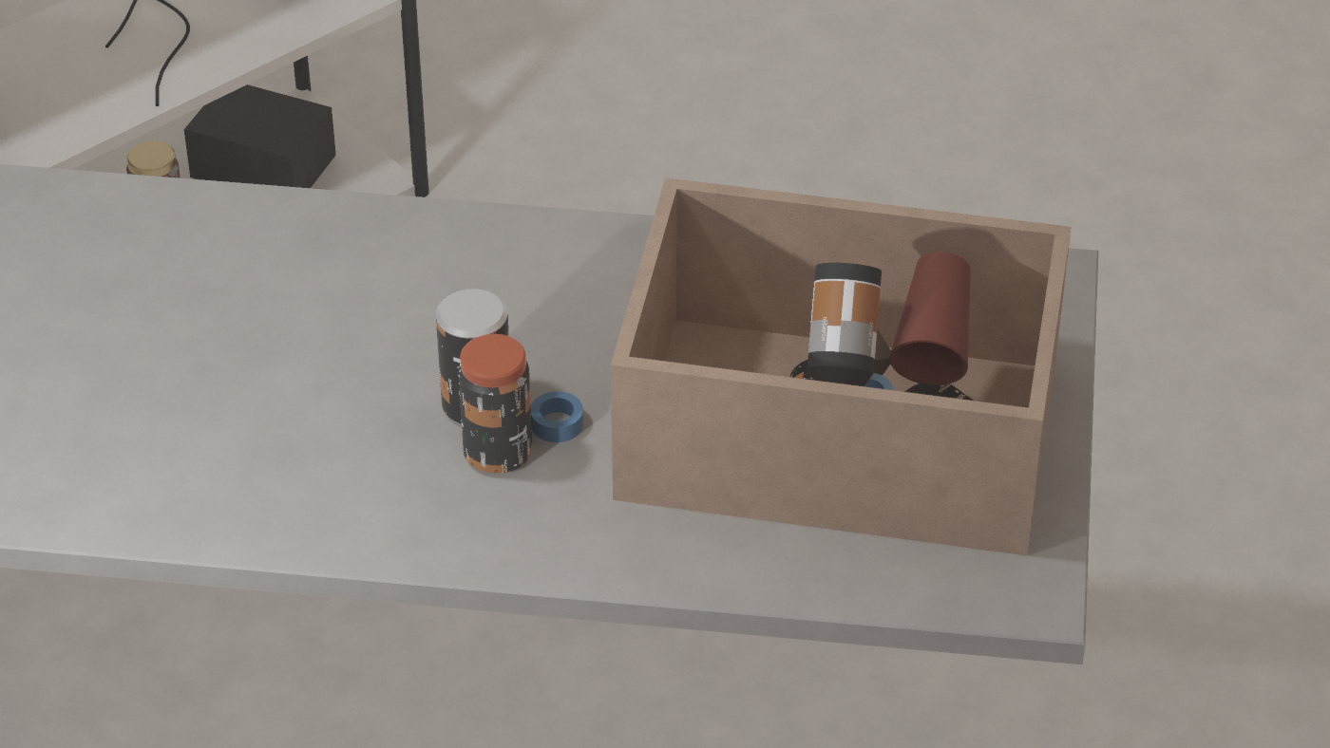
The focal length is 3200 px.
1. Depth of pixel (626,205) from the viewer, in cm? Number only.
417
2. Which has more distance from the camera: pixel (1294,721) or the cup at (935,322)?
pixel (1294,721)
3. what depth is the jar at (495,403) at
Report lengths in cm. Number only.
288
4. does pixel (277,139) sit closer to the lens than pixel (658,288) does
No.
